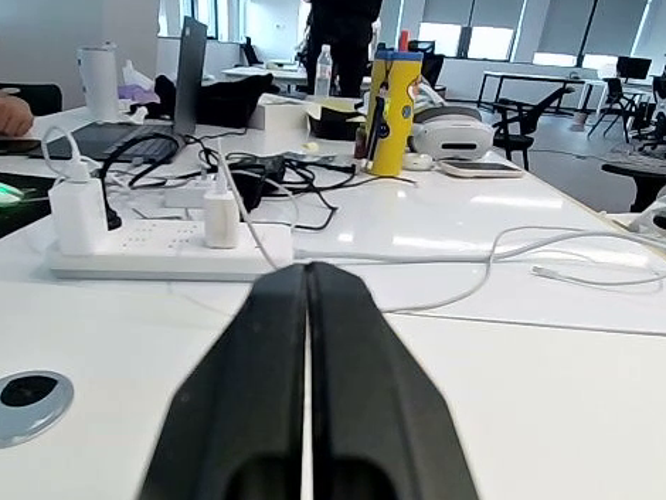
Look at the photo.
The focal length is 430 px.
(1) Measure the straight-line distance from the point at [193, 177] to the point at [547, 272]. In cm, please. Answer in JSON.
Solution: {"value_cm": 51.8}
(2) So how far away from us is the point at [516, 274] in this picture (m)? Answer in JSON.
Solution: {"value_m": 0.455}
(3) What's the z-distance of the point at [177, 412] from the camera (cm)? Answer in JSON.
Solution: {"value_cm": 6.2}
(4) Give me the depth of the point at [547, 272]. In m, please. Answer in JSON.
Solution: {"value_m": 0.463}
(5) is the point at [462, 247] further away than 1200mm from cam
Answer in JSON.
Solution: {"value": false}
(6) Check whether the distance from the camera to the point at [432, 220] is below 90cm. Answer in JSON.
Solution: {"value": true}
